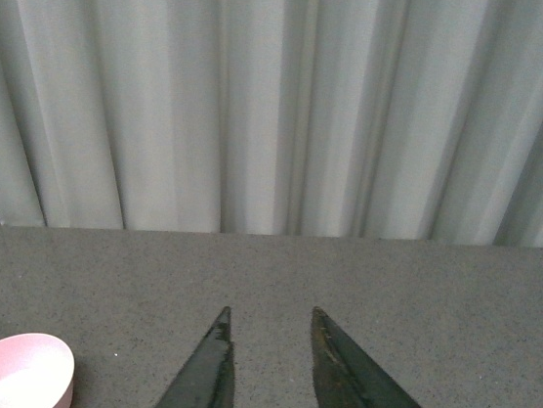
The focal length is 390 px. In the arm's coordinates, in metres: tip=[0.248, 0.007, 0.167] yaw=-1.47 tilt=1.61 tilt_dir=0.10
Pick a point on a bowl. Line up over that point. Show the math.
Bowl: pixel (6, 399)
Where the gripper would land: below the picture
Offset right in the picture ≈ -0.243 m
Offset up in the picture ≈ 0.189 m
Picture right, in the arm's axes = (cos(yaw), sin(yaw)) = (cos(-1.47), sin(-1.47)) = (0.101, -0.995)
Picture up, in the arm's axes = (-sin(yaw), cos(yaw)) = (0.995, 0.101)
Move = offset right · picture right + offset up · picture up = -0.243 · (0.101, -0.995) + 0.189 · (0.995, 0.101) = (0.164, 0.261) m
New position = tip + move = (0.248, 0.007) + (0.164, 0.261) = (0.412, 0.268) m
Distance to move = √(0.164² + 0.261²) = 0.308 m
Lined up to begin with (within 0.02 m)? 0.308 ≥ 0.02, so no
